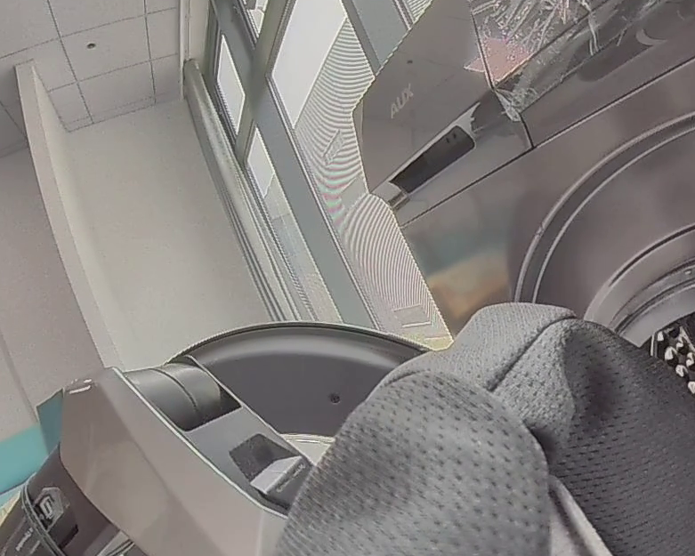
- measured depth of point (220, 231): 13.7 ft
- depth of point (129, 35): 10.3 ft
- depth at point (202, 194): 13.6 ft
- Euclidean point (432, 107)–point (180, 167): 13.8 ft
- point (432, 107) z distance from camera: 1.0 ft
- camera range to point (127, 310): 12.7 ft
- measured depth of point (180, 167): 13.5 ft
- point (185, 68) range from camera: 12.6 ft
